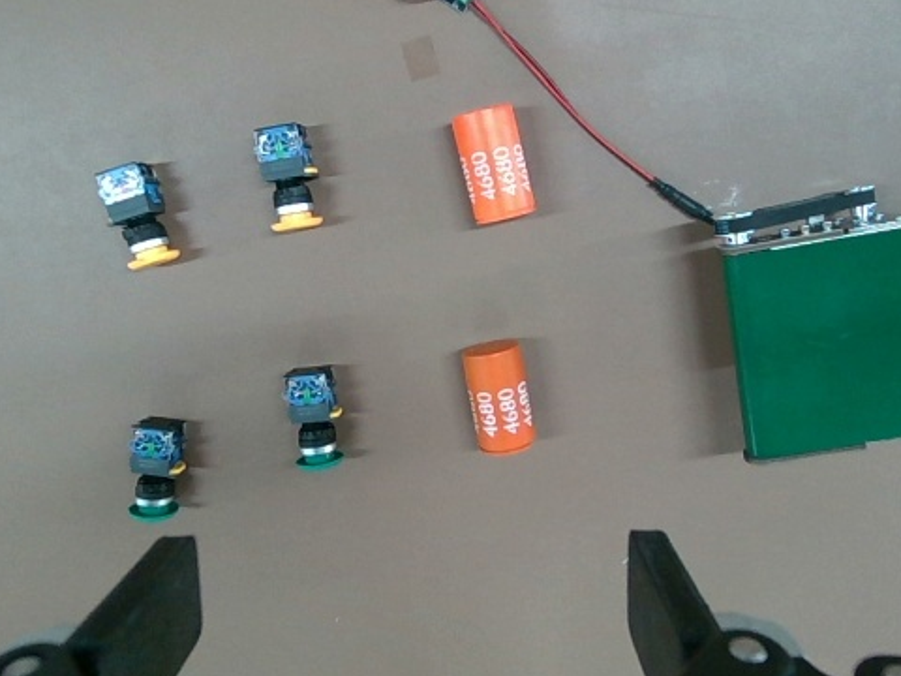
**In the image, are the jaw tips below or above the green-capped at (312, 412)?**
below

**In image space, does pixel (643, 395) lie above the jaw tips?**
yes

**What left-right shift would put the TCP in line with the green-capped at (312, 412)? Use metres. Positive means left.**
0.108

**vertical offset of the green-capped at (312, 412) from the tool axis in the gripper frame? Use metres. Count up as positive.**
-0.079

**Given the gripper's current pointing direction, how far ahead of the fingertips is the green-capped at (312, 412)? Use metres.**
0.395

